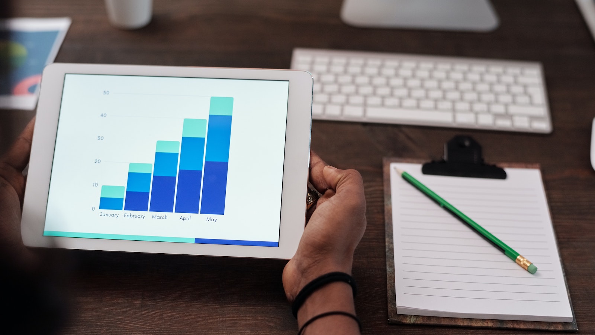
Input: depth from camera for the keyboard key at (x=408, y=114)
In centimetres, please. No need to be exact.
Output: The keyboard key at (x=408, y=114) sits about 54 cm away.
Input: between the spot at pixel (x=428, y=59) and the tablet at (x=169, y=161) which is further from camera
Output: The spot at pixel (x=428, y=59) is further.
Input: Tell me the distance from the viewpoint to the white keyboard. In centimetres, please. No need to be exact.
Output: 56 cm.
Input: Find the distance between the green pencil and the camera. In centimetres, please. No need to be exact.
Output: About 47 cm from the camera.
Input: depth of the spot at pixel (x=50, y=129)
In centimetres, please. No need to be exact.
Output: Depth: 44 cm.
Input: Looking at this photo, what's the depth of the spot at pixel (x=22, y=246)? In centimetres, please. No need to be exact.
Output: The spot at pixel (x=22, y=246) sits about 43 cm away.
